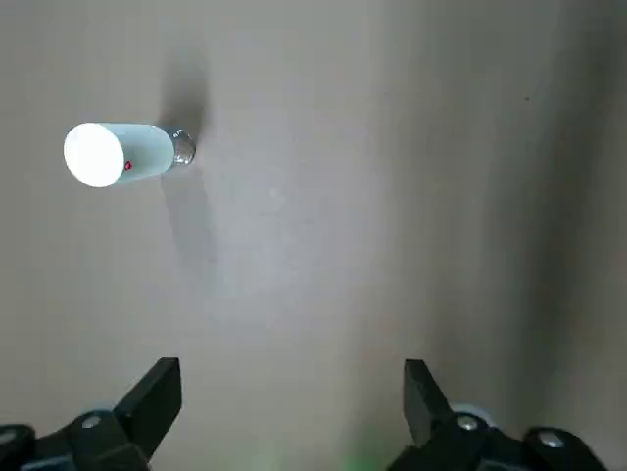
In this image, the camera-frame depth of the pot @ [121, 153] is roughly 34.9 centimetres.
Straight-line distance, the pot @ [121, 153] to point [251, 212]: 21.2 centimetres.
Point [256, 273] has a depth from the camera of 56.2 centimetres.
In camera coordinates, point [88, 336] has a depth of 60.8 centimetres.
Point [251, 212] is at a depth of 53.7 centimetres.
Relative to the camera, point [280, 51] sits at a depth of 47.8 centimetres.
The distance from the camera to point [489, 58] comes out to 46.5 centimetres.
